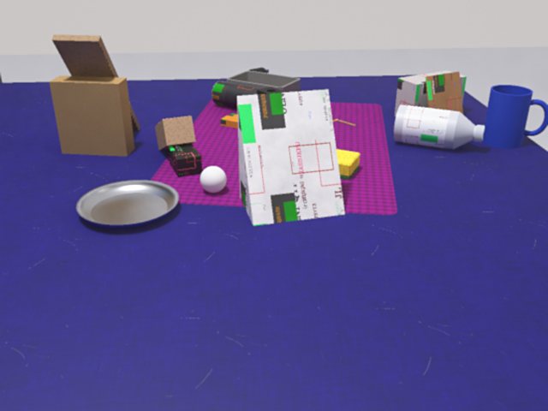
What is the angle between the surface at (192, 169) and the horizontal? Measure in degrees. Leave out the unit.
90
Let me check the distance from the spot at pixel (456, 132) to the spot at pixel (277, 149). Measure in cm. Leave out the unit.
37.6
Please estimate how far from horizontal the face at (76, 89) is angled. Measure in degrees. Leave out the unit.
90
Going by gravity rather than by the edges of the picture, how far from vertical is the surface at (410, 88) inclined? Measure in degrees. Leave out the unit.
0
